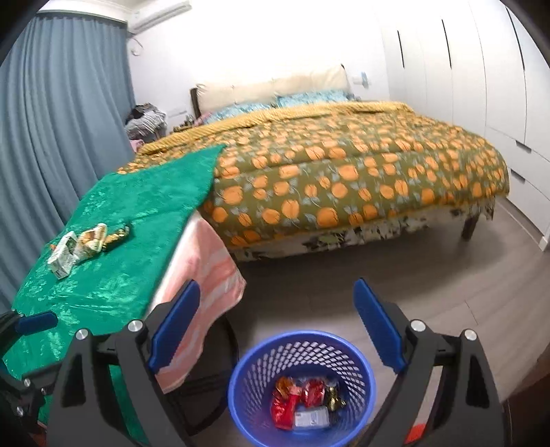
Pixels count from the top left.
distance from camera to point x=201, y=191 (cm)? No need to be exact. 47
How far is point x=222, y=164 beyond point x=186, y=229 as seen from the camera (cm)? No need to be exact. 23
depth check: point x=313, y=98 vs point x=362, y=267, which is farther point x=313, y=98
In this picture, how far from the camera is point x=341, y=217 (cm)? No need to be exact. 48
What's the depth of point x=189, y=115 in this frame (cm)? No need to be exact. 218
